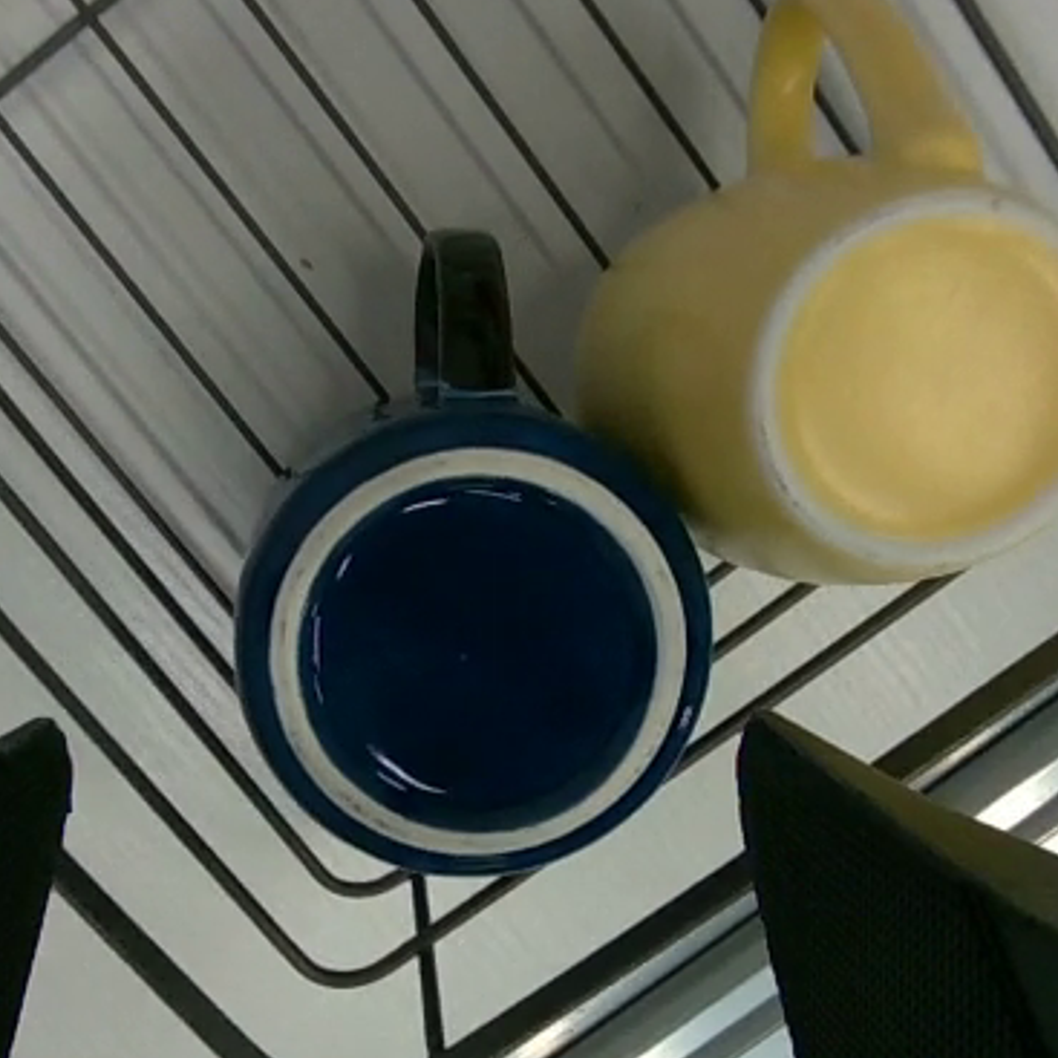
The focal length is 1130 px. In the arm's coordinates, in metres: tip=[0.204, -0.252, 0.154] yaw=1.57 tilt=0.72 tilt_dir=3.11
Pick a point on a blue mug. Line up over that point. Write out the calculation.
Blue mug: pixel (477, 595)
Going straight down, the gripper lands at: (390, 670)
Offset right in the picture ≈ 0.015 m
Offset up in the picture ≈ 0.012 m
Picture right, in the arm's axes = (cos(yaw), sin(yaw)) = (cos(1.57), sin(1.57)) = (0.001, 1.000)
Picture up, in the arm's axes = (-sin(yaw), cos(yaw)) = (-1.000, 0.001)
Move = offset right * picture right + offset up * picture up = 0.015 * (0.001, 1.000) + 0.012 * (-1.000, 0.001) = (-0.012, 0.015) m
Target = tip + move = (0.204, -0.252) + (-0.012, 0.015) = (0.192, -0.237) m
Length of the move = sqrt((-0.012)^2 + 0.015^2) = 0.019 m
Already lined up (within 0.02 m)? 0.019 < 0.02, so yes
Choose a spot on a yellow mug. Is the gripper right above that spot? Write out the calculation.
Yellow mug: pixel (860, 356)
Going straight down, the gripper lands at: (390, 670)
Offset right in the picture ≈ 0.069 m
Offset up in the picture ≈ 0.050 m
Picture right, in the arm's axes = (cos(yaw), sin(yaw)) = (cos(1.57), sin(1.57)) = (0.001, 1.000)
Picture up, in the arm's axes = (-sin(yaw), cos(yaw)) = (-1.000, 0.001)
Move = offset right * picture right + offset up * picture up = 0.069 * (0.001, 1.000) + 0.050 * (-1.000, 0.001) = (-0.050, 0.069) m
Target = tip + move = (0.204, -0.252) + (-0.050, 0.069) = (0.154, -0.183) m
Length of the move = sqrt((-0.050)^2 + 0.069^2) = 0.085 m
Lined up (within 0.02 m)? 0.085 >= 0.02, so no
